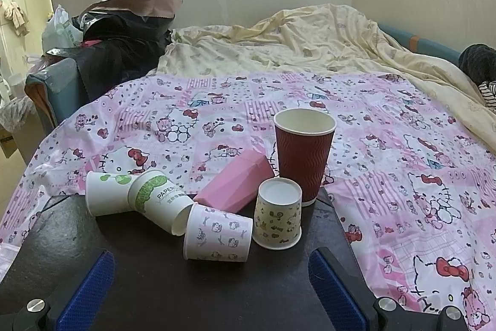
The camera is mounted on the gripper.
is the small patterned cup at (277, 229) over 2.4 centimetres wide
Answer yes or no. Yes.
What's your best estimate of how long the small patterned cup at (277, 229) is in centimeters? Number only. 9.1
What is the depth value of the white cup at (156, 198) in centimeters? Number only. 33.3
